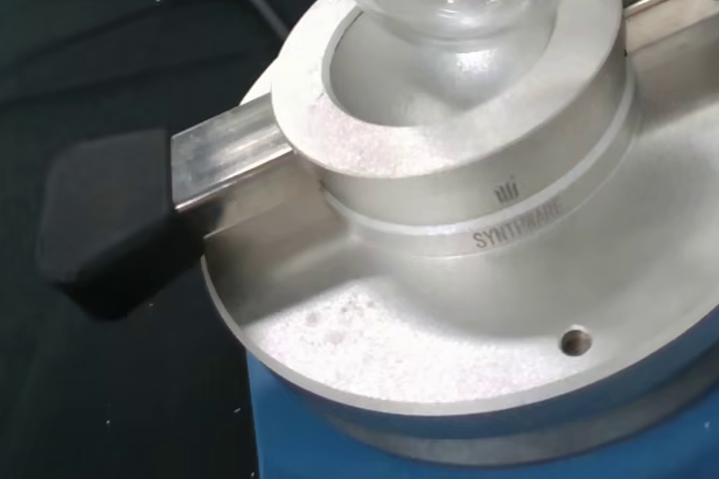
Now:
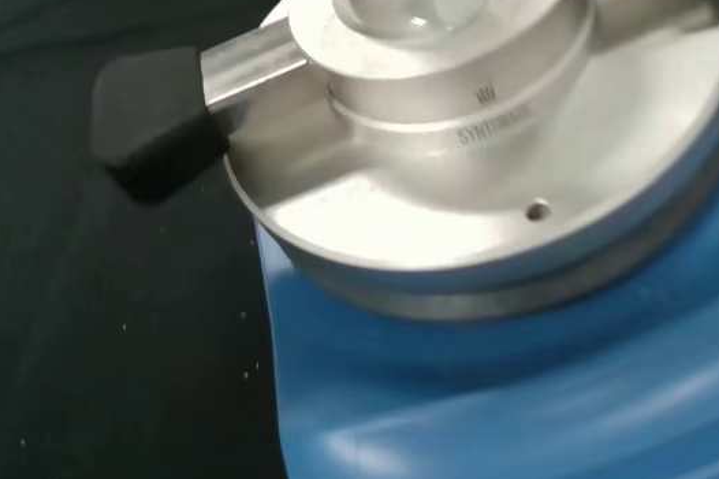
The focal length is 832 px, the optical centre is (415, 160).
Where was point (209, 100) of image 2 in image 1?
[178, 198]
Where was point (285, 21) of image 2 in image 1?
[267, 98]
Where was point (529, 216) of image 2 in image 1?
[565, 348]
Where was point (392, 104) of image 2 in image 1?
[394, 204]
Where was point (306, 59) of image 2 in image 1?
[291, 147]
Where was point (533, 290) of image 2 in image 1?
[570, 431]
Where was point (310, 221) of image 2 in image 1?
[297, 344]
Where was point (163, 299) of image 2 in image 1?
[150, 390]
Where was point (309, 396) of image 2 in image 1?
out of view
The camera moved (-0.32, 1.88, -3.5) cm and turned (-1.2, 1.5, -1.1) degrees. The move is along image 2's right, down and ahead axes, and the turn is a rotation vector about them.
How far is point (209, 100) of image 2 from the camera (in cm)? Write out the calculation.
In image 1: (178, 198)
Lens distortion: small
With the camera's turn undone = (178, 198) rotated by (1.2, -1.5, 1.1) degrees = (154, 176)
Disparity in y = 176 - 100 = 76 px
Pixels from centre = 176 - 160 = 16 px
Depth = (focal length * move down - pixels from centre * move ahead) / disparity = (832 * 1.88 - 16 * (-3.5)) / 76 = (1564.16 - (-56)) / 76 = 1620.16 / 76 = 21.3 cm
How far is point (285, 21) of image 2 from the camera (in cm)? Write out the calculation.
In image 1: (267, 98)
Lens distortion: small
With the camera's turn undone = (267, 98) rotated by (1.2, -1.5, 1.1) degrees = (246, 77)
Disparity in y = 77 - 21 = 56 px
Pixels from centre = 77 - 160 = -83 px
Depth = (focal length * move down - pixels from centre * move ahead) / disparity = (832 * 1.88 - (-83) * (-3.5)) / 56 = (1564.16 - 290.5) / 56 = 1273.66 / 56 = 22.7 cm
